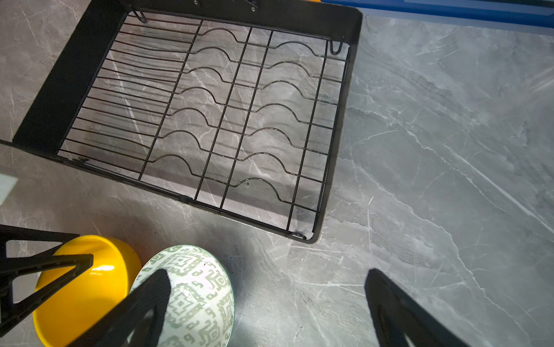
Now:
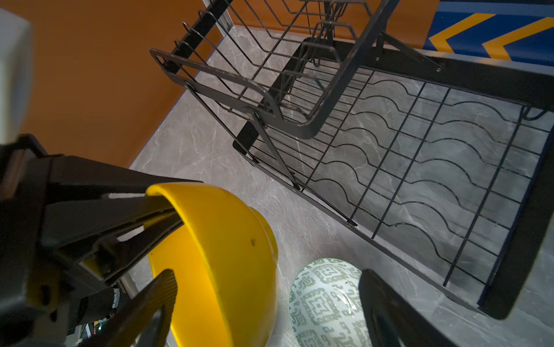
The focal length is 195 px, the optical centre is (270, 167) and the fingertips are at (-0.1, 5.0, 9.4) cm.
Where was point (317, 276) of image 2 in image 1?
[171, 272]
